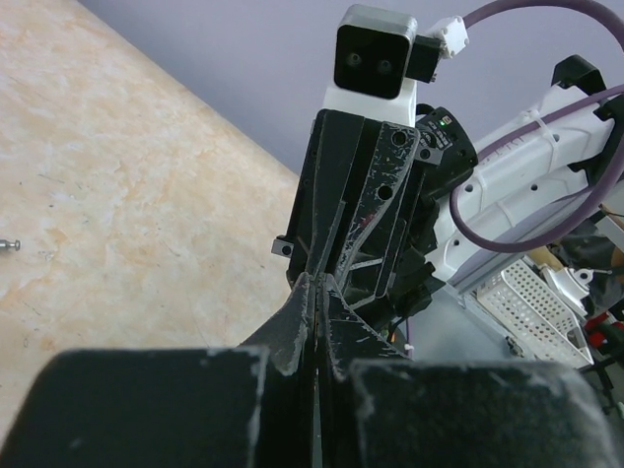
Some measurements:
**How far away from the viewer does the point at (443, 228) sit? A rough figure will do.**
~37 centimetres

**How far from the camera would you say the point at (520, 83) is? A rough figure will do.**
~64 centimetres

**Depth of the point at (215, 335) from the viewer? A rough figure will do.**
~41 centimetres

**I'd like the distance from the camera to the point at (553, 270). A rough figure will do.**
~133 centimetres

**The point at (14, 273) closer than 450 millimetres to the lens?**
Yes

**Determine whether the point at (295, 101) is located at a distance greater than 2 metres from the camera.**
No

